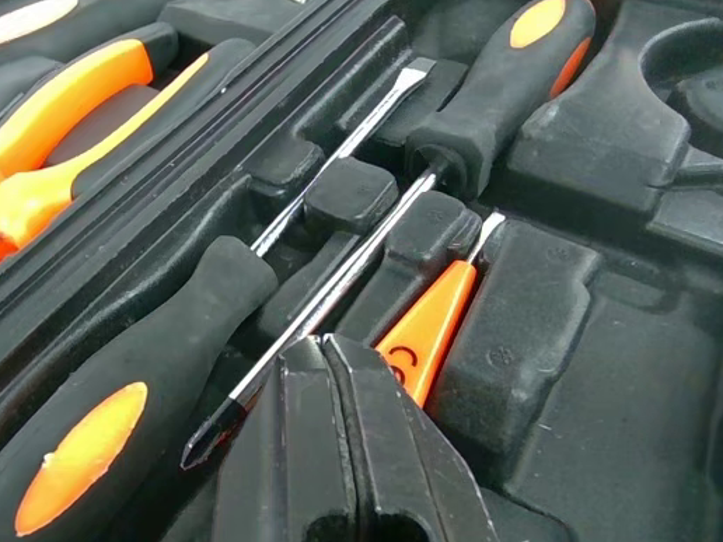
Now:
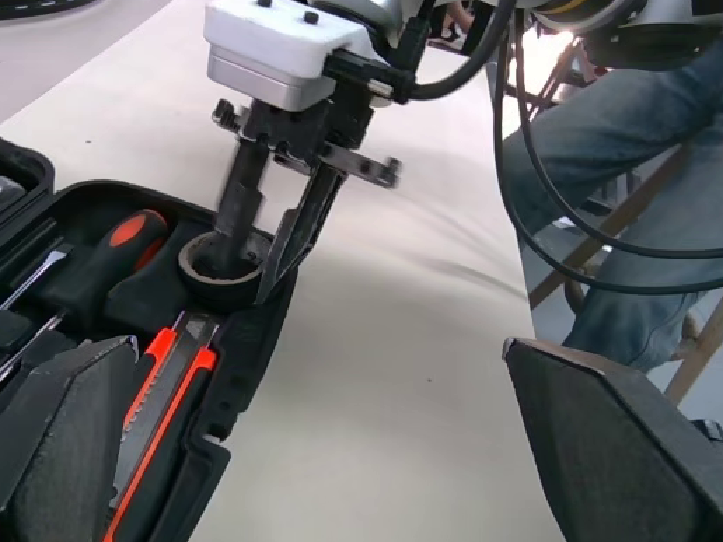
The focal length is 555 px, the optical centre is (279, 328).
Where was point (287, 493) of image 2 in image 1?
out of view
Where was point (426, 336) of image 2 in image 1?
out of view
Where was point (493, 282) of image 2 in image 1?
out of view
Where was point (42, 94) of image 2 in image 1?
out of view
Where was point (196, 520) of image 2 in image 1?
out of view
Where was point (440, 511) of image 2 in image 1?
out of view
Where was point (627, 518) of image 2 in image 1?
on the gripper
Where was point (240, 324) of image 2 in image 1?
out of view
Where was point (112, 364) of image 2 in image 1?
on the gripper
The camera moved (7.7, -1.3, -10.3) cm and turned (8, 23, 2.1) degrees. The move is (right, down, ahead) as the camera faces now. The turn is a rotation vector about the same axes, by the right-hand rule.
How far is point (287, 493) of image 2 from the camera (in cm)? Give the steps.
Same point in image 1: out of view, so can't triangulate
Depth ≈ 22.1 cm
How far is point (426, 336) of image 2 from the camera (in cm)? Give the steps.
Same point in image 1: out of view, so can't triangulate
Depth ≈ 30.3 cm
